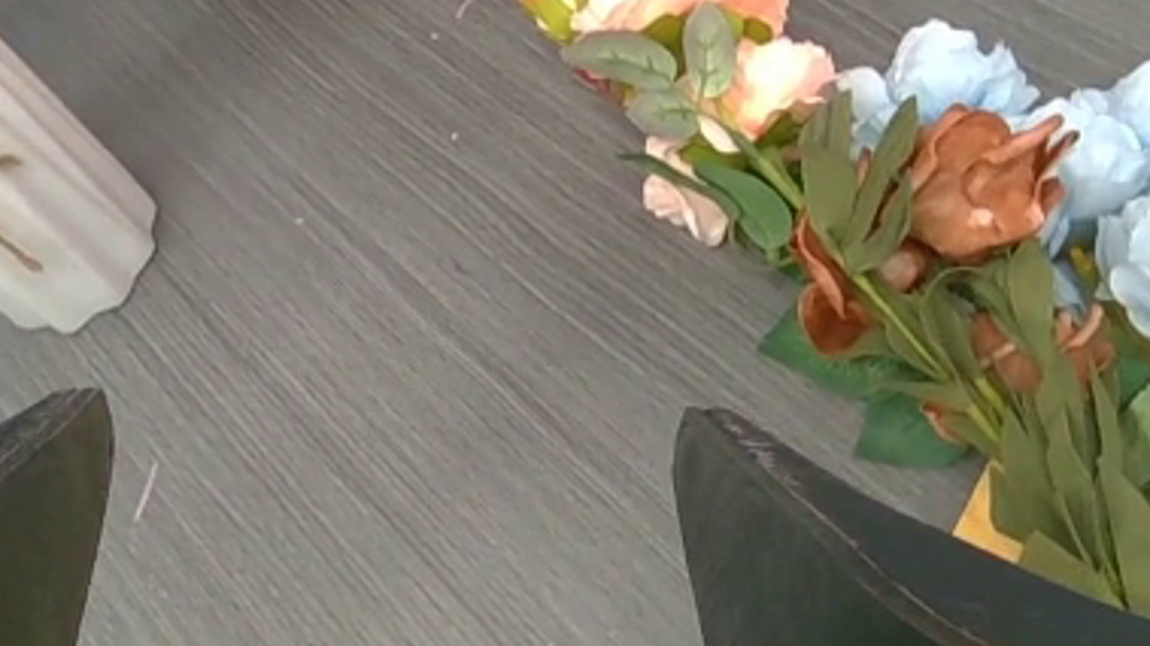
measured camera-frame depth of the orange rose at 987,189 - 30 centimeters
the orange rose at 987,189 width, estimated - 4 centimeters
